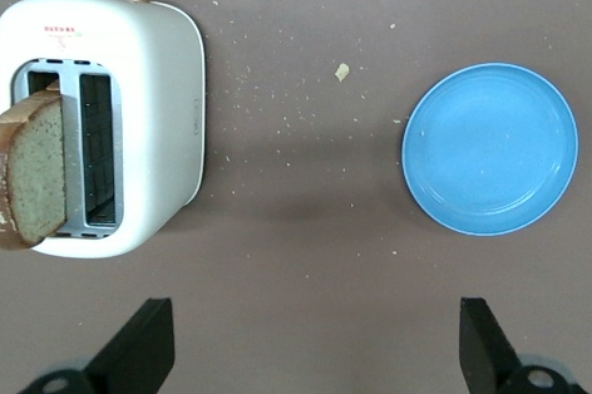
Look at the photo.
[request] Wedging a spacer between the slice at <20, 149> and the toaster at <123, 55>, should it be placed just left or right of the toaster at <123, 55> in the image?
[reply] left
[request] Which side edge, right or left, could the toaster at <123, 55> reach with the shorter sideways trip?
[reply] left
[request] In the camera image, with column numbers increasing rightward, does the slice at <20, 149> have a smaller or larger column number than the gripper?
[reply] smaller
